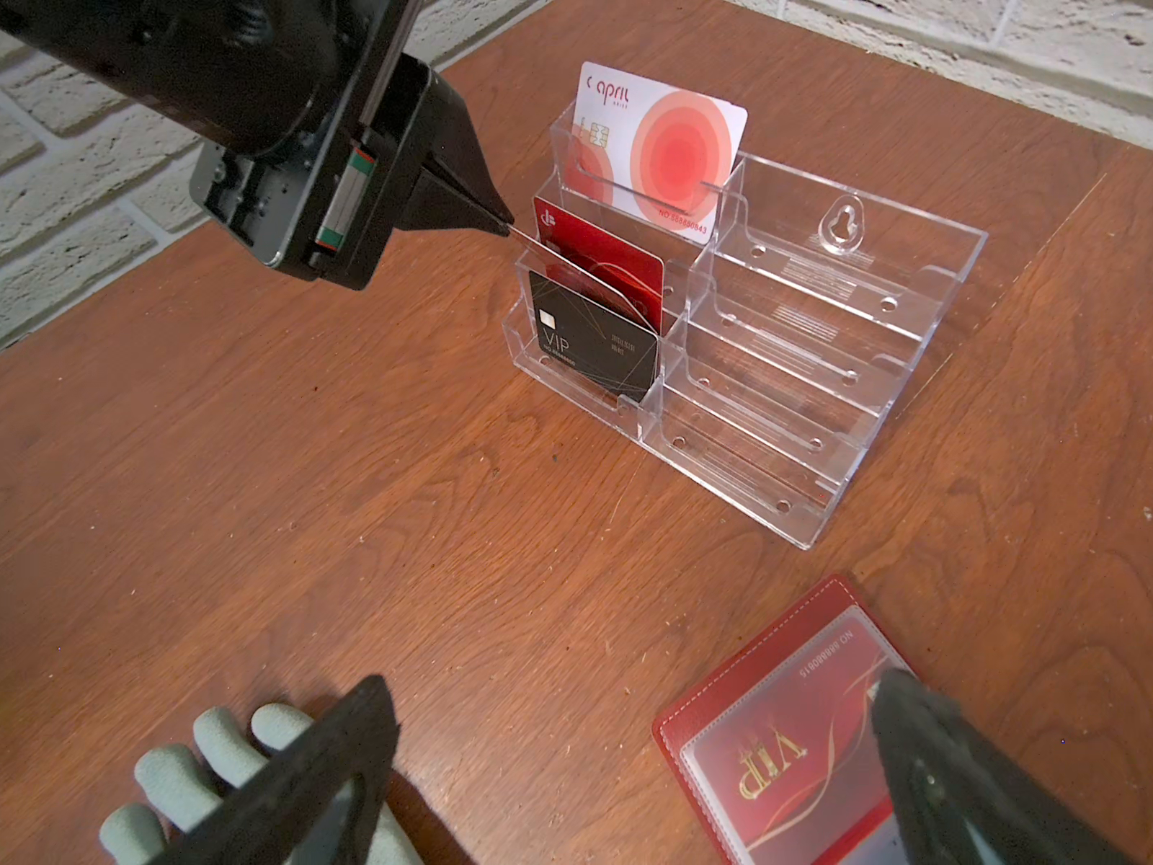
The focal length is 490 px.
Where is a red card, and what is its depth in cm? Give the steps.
Position in the image: (605, 254)
Edge pixels: (535, 199), (662, 298)
Span in the image = √((662 - 535)² + (298 - 199)²) = 161 px
Actual span ≈ 8.5 cm
Depth = focal length × actual span / span in the image = 490 × 8.5 / 161 = 25.9 cm
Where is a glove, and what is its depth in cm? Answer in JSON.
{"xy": [216, 747], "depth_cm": 20.5}
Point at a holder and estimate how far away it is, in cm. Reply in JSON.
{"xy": [717, 679], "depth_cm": 20.8}
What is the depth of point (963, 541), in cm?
22.6
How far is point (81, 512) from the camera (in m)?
0.304
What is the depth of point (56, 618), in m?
0.272
